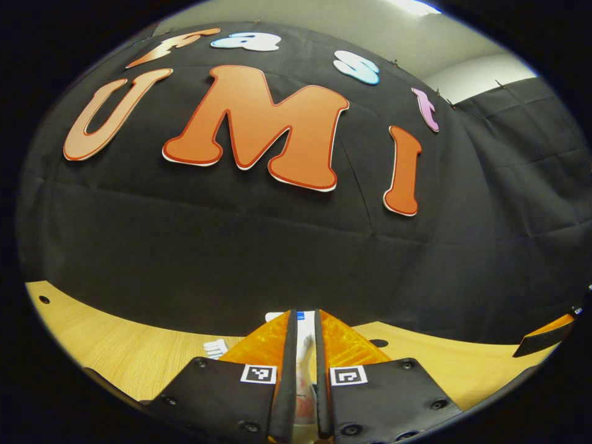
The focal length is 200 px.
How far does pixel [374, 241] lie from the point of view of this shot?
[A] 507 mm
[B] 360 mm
[A] 507 mm
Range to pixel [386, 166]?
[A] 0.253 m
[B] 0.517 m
[B] 0.517 m
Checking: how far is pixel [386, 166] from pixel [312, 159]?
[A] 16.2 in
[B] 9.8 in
[B] 9.8 in
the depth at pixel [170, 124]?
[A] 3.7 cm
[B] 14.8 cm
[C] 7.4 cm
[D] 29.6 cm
[D] 29.6 cm
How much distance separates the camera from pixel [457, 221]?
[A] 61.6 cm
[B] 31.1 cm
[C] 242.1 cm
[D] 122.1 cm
[A] 61.6 cm
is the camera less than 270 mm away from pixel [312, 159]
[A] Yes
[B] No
[B] No
